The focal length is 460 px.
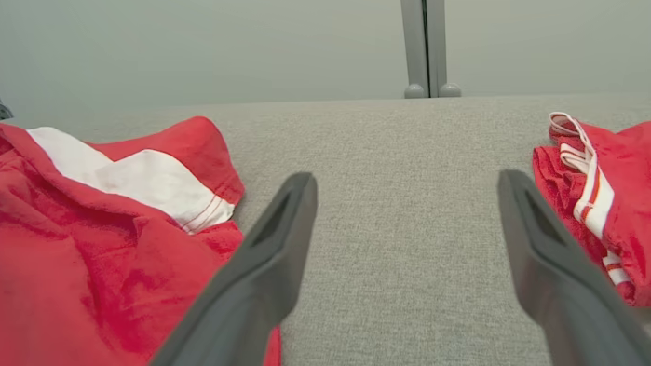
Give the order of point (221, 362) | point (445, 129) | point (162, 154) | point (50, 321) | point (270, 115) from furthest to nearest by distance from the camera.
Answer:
point (270, 115) → point (445, 129) → point (162, 154) → point (50, 321) → point (221, 362)

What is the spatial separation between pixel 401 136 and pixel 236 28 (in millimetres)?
587

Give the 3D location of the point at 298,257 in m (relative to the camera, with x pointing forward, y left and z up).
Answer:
(0.091, 0.005, -0.014)

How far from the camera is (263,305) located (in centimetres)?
8.1

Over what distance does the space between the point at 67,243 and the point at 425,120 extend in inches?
11.93

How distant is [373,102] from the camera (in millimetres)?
506

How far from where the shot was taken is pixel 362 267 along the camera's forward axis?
0.291 metres

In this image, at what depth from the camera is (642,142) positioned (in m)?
0.307

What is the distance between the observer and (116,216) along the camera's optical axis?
1.085 ft

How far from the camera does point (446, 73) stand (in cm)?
82.1

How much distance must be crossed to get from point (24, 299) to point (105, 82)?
0.868 metres

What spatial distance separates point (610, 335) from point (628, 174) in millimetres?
273

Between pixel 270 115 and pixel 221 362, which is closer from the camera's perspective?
pixel 221 362

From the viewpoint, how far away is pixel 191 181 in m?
0.330

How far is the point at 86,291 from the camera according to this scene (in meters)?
0.280

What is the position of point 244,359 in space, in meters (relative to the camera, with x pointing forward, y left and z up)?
(0.072, 0.012, -0.026)

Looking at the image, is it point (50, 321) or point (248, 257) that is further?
point (50, 321)

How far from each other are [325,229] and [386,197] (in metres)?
0.053

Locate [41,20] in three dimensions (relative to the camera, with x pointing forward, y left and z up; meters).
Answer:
(0.995, 0.582, 0.335)

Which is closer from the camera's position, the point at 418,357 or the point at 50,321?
the point at 418,357

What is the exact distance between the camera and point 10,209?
0.317 meters

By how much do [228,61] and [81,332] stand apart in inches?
29.76

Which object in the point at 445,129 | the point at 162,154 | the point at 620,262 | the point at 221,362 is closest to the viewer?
the point at 221,362
